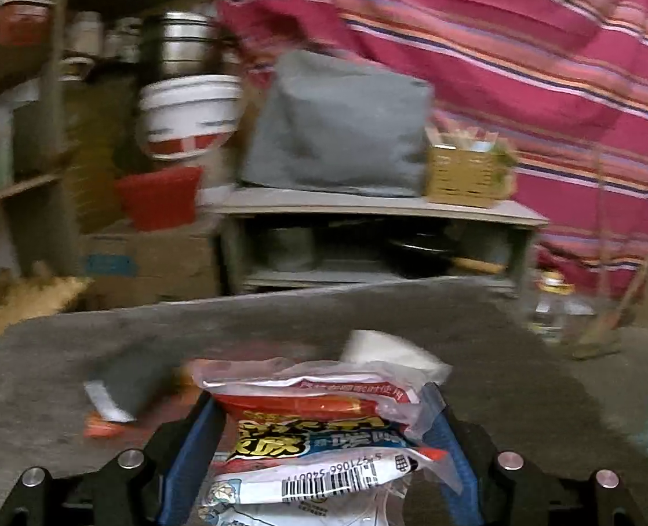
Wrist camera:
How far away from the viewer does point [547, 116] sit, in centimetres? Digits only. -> 99.8
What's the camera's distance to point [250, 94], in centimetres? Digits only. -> 103.1
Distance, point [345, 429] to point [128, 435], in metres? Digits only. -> 0.229
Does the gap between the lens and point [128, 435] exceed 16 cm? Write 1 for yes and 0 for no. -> 1
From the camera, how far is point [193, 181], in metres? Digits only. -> 0.787
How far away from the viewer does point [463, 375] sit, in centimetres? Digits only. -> 31.5
